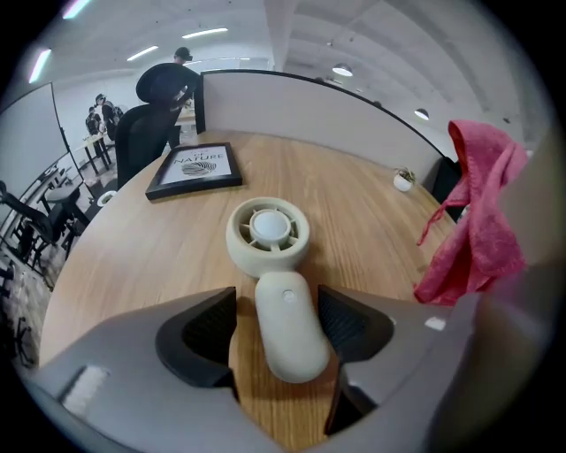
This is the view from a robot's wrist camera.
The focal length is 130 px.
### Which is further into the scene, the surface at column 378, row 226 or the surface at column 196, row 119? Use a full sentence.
Measured from the camera, the farther of the surface at column 378, row 226 and the surface at column 196, row 119 is the surface at column 196, row 119.

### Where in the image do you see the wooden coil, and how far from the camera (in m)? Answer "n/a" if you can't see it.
n/a

